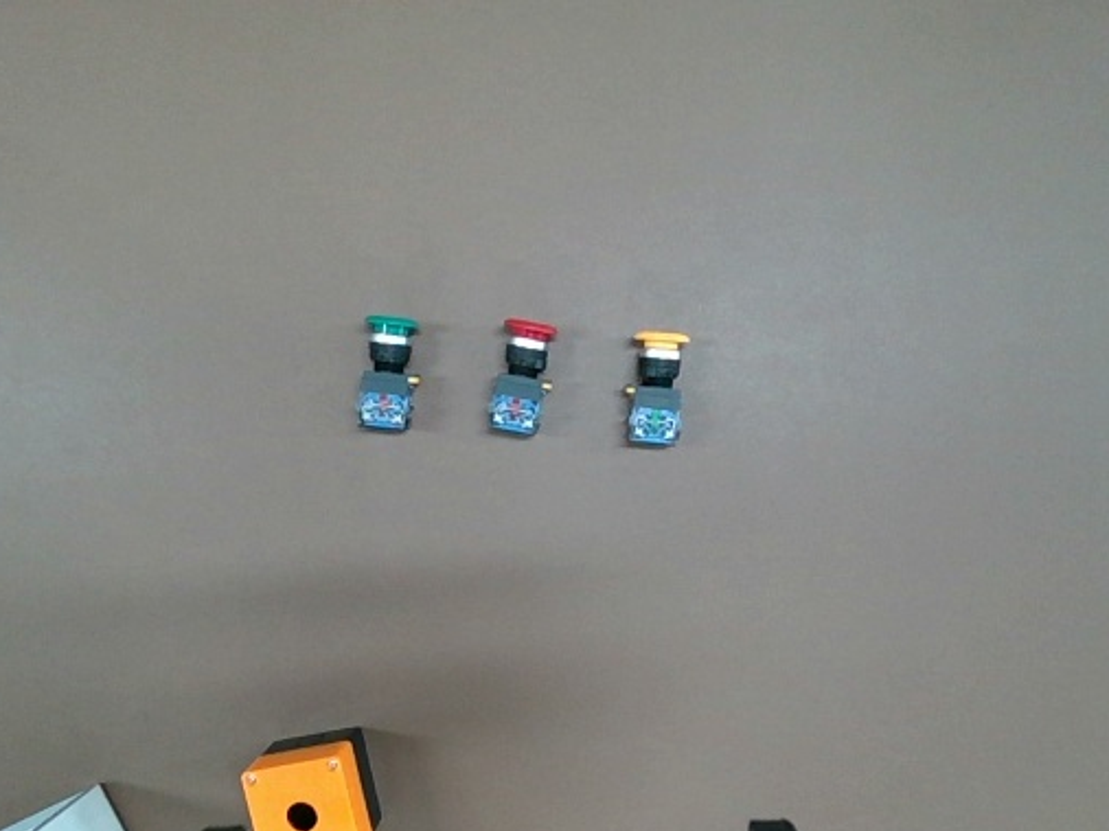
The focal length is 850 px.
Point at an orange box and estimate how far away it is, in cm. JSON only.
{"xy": [314, 805], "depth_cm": 59.0}
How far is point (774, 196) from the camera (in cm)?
59.8
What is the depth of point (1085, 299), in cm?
59.8
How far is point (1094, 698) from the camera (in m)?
0.629
